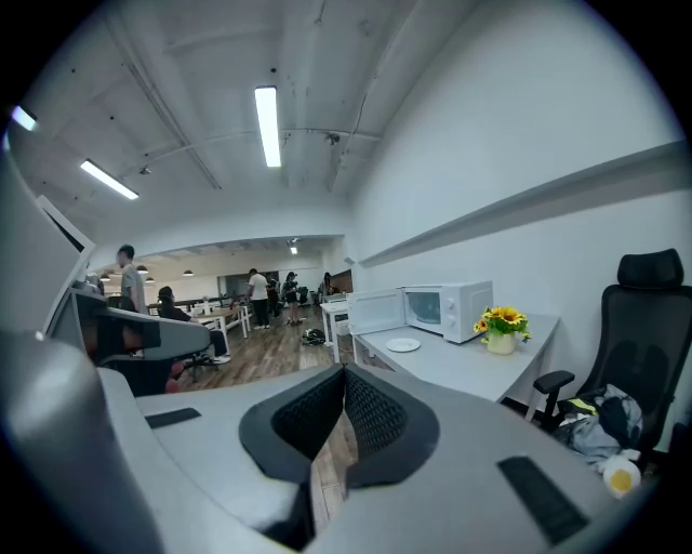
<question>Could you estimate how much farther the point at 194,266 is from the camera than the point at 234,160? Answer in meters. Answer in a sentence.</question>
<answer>My estimate is 2.6 m.</answer>
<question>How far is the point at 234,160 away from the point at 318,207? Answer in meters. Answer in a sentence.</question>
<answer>They're about 1.9 m apart.</answer>
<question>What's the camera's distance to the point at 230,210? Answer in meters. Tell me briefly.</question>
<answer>Somewhere near 2.8 m.</answer>
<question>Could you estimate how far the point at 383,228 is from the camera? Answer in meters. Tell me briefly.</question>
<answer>2.3 m, roughly.</answer>
